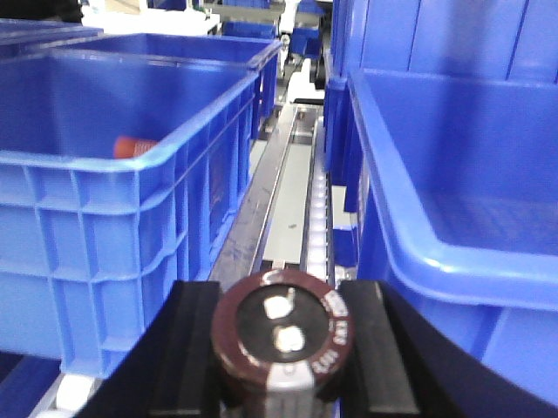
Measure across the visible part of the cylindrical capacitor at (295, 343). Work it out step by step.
True size: about 2.6 cm
Endpoints: (213, 343), (351, 343)
Size in pixels = 351 - 213 = 138 px
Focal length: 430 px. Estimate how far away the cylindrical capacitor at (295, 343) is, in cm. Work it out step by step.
Depth = focal length * true size / size in pixels = 430 * 2.6 / 138 = 8.1 cm
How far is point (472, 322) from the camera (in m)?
0.182
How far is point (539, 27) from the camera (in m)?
0.534
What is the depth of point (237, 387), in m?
0.077
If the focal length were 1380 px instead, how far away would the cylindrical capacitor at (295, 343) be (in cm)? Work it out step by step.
Depth = focal length * true size / size in pixels = 1380 * 2.6 / 138 = 26.0 cm
